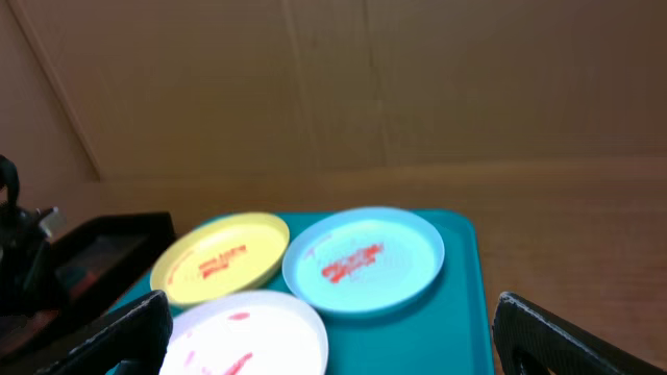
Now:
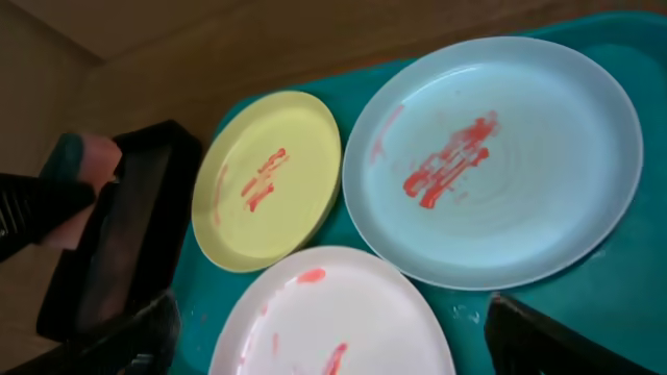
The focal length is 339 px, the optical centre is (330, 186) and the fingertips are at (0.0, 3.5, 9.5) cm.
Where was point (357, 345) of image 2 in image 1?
[262, 354]
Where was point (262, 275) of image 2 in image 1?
[200, 306]
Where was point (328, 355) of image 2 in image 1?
[235, 361]
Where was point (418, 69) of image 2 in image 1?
[342, 217]
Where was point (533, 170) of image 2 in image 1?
[396, 269]
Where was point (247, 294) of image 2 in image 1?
[182, 316]
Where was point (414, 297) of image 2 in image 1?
[315, 324]
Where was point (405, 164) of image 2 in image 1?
[326, 261]
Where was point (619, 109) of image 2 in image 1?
[438, 248]
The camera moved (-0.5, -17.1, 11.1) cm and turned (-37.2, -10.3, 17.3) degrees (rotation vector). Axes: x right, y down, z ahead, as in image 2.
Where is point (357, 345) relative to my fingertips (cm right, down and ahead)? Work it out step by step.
Same point in image 1: (262, 354)
Lens distortion: small
With the camera's turn undone = (262, 354) rotated by (37.2, 10.3, -17.3) degrees = (344, 125)
Parallax in y = 125 - 345 = -220 px
Pixels from centre = 125 - 186 = -61 px
Depth = (focal length * move down - pixels from centre * move ahead) / parallax = (339 * (-17.1) - (-61) * 11.1) / (-220) = (-5796.9 - (-677.1)) / (-220) = -5119.8 / (-220) = 23.3 cm
Right of the camera = (x - centre x) * depth / focal length = (357 - 330) * 23.3 / 339 = 1.9 cm
Down from the camera = (y - centre y) * depth / focal length = (345 - 186) * 23.3 / 339 = 10.9 cm
Offset = (right, down, depth) - fingertips = (1.9, 10.9, 23.3) - (0.0, 3.5, 9.5) = (1.9, 7.4, 13.8) cm
Is that point where the fingertips would close? no
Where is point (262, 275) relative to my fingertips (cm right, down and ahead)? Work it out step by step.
Same point in image 1: (200, 306)
Lens distortion: small
With the camera's turn undone = (200, 306) rotated by (37.2, 10.3, -17.3) degrees = (276, 103)
Parallax in y = 103 - 275 = -172 px
Pixels from centre = 103 - 186 = -83 px
Depth = (focal length * move down - pixels from centre * move ahead) / parallax = (339 * (-17.1) - (-83) * 11.1) / (-172) = (-5796.9 - (-921.3)) / (-172) = -4875.6 / (-172) = 28.3 cm
Right of the camera = (x - centre x) * depth / focal length = (262 - 330) * 28.3 / 339 = -5.7 cm
Down from the camera = (y - centre y) * depth / focal length = (275 - 186) * 28.3 / 339 = 7.4 cm
Offset = (right, down, depth) - fingertips = (-5.7, 7.4, 28.3) - (0.0, 3.5, 9.5) = (-5.7, 3.9, 18.8) cm
Is that point where the fingertips would close? no
